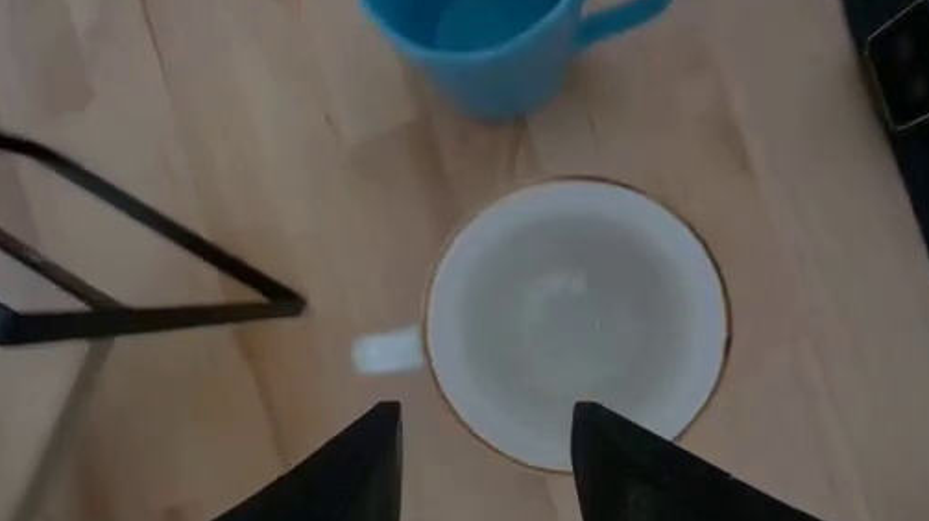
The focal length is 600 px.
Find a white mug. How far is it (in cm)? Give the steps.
Position in the image: (577, 309)
Edge pixels: (446, 251), (703, 400)
Apparent size = sqrt((703 - 446)**2 + (400 - 251)**2) = 297 px
True size ~ 9.2 cm
Depth = focal length * true size / apparent size = 600 * 9.2 / 297 = 18.6 cm
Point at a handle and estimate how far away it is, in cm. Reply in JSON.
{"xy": [593, 30], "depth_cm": 25.3}
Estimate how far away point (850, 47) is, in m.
0.27
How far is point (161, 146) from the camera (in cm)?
34.4
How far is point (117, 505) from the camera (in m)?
0.36
